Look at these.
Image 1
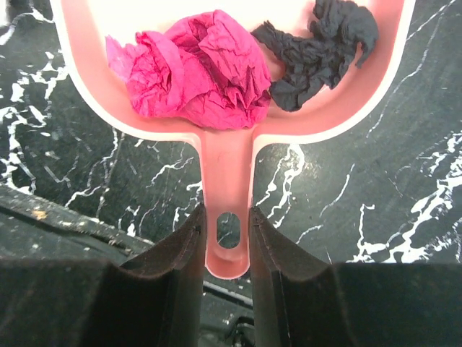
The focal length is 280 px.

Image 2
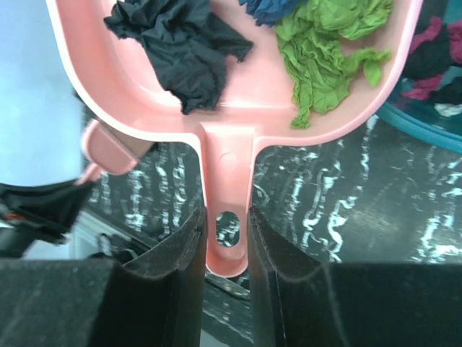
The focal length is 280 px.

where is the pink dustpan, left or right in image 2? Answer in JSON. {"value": "left"}
